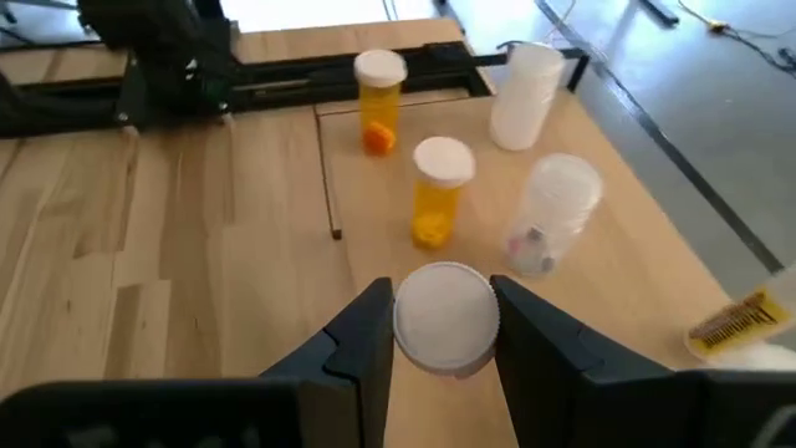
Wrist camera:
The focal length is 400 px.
After the wrist spins the camera 360 degrees about its viewing axis, where does the yellow label at (753, 317) appear, left or right? right
From the camera's view, a person staring at the white cap at (379, 64) hears 'look at the yellow label at (753, 317)'. Which way do they turn, left or right? right
If the photo is revealed on screen with an upward wipe, which of the white cap at (379, 64) or the yellow label at (753, 317) shows up first? the yellow label
